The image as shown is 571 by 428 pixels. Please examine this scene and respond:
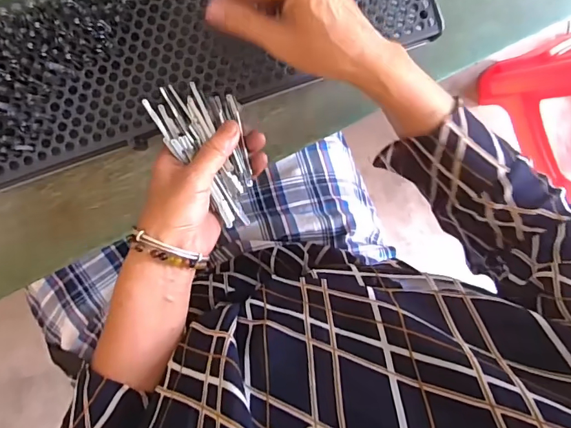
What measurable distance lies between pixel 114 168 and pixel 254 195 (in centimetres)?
16.4

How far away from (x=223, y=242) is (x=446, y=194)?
25.4 centimetres

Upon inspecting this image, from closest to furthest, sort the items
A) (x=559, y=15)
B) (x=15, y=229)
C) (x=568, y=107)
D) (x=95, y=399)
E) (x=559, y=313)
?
(x=559, y=313) < (x=95, y=399) < (x=15, y=229) < (x=559, y=15) < (x=568, y=107)

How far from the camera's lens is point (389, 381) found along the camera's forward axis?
0.271 meters

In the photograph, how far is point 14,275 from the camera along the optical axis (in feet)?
1.416

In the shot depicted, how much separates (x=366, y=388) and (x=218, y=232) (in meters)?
0.156

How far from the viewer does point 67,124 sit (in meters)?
0.353

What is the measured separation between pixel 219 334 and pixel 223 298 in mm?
99

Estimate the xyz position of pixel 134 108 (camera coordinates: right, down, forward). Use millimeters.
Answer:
(-130, -91, 360)

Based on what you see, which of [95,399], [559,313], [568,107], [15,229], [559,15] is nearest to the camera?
[559,313]

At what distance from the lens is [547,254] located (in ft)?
1.081

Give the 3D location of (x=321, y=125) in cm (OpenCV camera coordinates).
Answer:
(3.6, -9.6, 45.5)

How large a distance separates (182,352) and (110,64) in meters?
0.240

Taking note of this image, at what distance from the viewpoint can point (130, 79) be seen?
35.7 cm

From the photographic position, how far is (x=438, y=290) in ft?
1.078

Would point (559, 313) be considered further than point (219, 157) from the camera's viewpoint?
No

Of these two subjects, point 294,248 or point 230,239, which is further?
point 230,239

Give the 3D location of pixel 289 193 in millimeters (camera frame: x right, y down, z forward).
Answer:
(3, -27, 522)

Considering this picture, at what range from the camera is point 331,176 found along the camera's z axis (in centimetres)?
53.4

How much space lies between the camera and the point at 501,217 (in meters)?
0.346

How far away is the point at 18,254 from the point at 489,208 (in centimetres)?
42.9

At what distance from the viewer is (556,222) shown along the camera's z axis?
0.329 metres

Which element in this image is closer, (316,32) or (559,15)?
(316,32)
